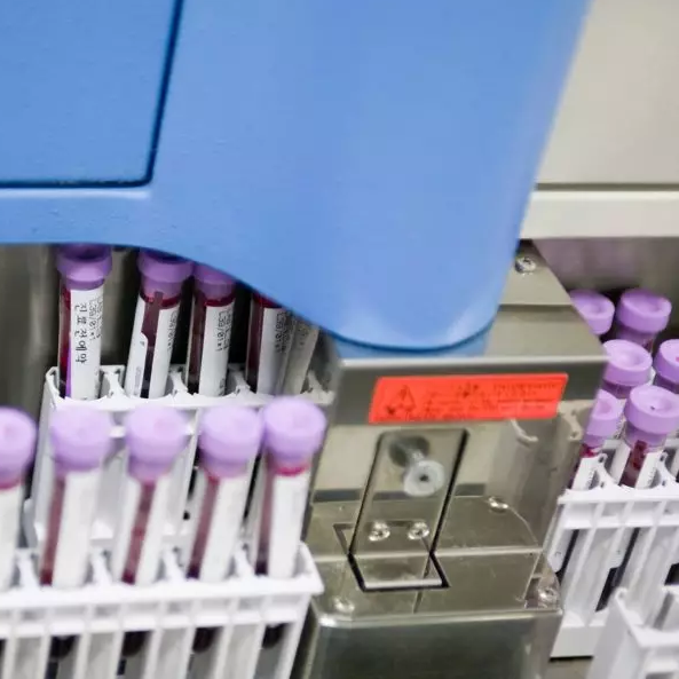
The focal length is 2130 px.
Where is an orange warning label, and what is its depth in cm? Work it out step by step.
Position in the image: (466, 397)
Opposite edges: (370, 404), (562, 393)
Size in the image = sqrt((562 - 370)^2 + (404 - 393)^2) = 192 px
True size: about 5.1 cm
Depth = focal length * true size / size in the image = 2130 * 5.1 / 192 = 56.6 cm
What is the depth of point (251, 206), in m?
0.540
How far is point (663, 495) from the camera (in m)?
0.644
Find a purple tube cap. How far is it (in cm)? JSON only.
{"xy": [1, 442], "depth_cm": 53.3}
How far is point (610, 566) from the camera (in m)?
0.664
